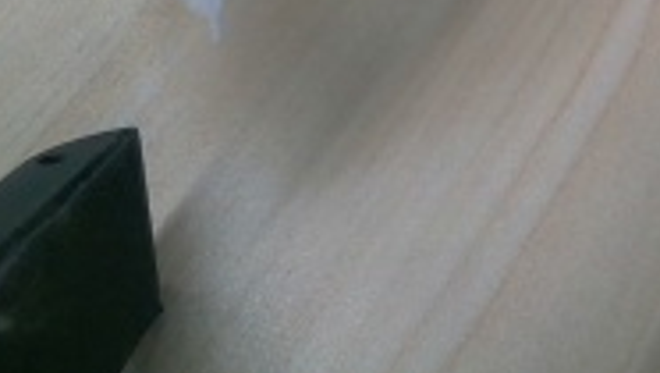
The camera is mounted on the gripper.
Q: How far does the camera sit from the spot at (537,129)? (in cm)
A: I'd estimate 10.9 cm.
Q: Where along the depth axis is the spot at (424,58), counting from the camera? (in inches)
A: It's roughly 4.5 in from the lens.
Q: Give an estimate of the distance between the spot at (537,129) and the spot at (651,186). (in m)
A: Around 0.018 m.
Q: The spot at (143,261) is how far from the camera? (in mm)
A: The camera is 90 mm from the spot at (143,261).
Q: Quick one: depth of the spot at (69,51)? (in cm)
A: That's 12.1 cm.
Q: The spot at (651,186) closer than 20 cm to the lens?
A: Yes
